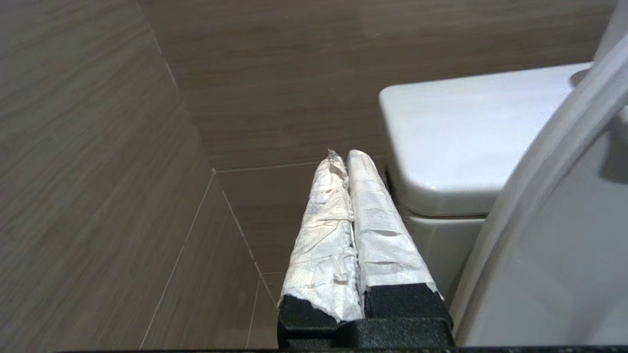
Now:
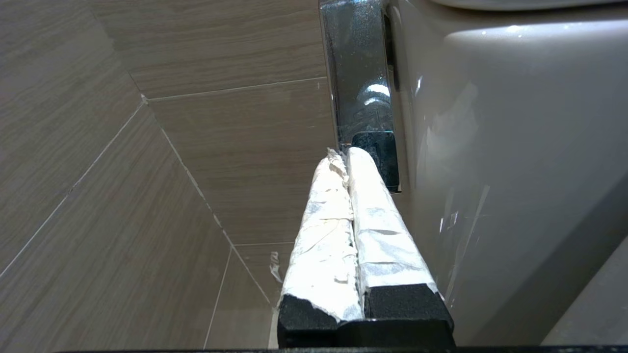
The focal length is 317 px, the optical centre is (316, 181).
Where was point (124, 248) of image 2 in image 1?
[209, 280]
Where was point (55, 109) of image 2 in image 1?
[182, 193]
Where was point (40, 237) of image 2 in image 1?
[179, 275]
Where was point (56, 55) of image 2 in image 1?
[182, 158]
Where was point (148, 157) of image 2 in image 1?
[217, 213]
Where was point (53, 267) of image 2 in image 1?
[184, 294]
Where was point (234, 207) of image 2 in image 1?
[266, 244]
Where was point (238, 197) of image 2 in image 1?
[270, 237]
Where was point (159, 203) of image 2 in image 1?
[222, 245]
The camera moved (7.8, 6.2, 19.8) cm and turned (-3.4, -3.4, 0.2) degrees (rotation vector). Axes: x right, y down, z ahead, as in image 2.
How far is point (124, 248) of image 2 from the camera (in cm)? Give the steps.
In image 1: (209, 280)
Lens distortion: small
With the camera's turn undone = (209, 280) rotated by (3.4, 3.4, -0.2) degrees = (231, 258)
Parallax in x = 231 - 124 = 107 px
Pixels from centre = 231 - 316 = -85 px
Depth = (focal length * move right - pixels from centre * move ahead) / parallax = (317 * 7.8 - (-85) * 19.8) / 107 = (2472.6 - (-1683)) / 107 = 4155.6 / 107 = 38.8 cm
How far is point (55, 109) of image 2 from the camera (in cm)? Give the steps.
In image 1: (182, 193)
Lens distortion: too large to triangulate
Estimated depth ~ 30.9 cm
